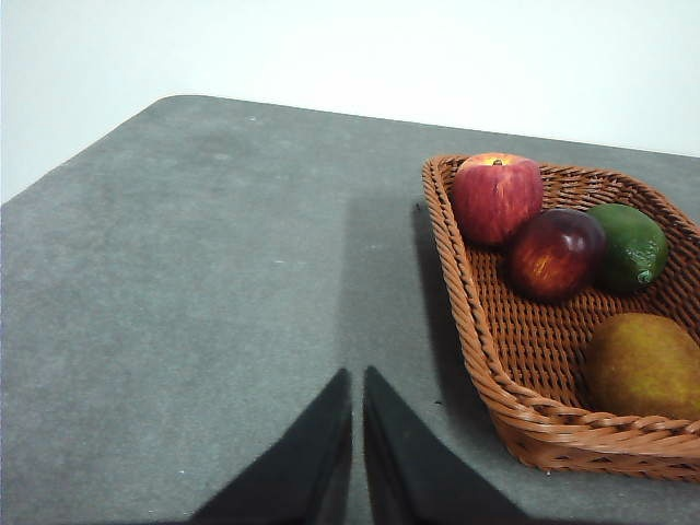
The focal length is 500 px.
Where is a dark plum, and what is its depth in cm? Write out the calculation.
Location: (552, 255)
Edges: (537, 300), (573, 209)
Apparent size = sqrt((573 - 537)^2 + (300 - 209)^2) = 98 px
Physical size ≈ 6.6 cm
Distance from the camera = focal length * physical size / apparent size = 500 * 6.6 / 98 = 33.7 cm
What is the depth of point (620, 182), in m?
0.429
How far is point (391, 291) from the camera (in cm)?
35.3
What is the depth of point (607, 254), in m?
0.347
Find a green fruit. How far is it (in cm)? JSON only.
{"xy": [629, 247], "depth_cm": 33.9}
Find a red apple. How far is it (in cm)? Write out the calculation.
Location: (498, 197)
Edges: (497, 153), (497, 245)
Apparent size = 245 - 153 = 92 px
Physical size ≈ 7.2 cm
Distance from the camera = focal length * physical size / apparent size = 500 * 7.2 / 92 = 39.1 cm
